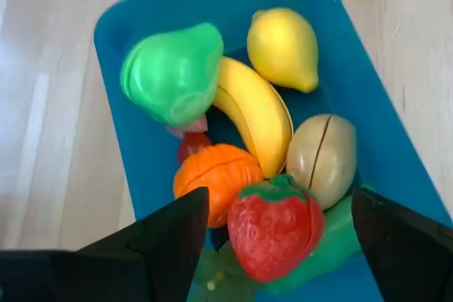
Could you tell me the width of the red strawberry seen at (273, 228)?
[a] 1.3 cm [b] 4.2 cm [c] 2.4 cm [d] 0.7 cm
[b] 4.2 cm
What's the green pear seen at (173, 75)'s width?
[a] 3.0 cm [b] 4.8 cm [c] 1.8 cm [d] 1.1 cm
[b] 4.8 cm
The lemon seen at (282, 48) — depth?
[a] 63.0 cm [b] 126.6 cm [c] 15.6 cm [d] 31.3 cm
[c] 15.6 cm
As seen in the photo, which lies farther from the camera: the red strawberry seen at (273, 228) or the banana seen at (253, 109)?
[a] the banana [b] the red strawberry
[a] the banana
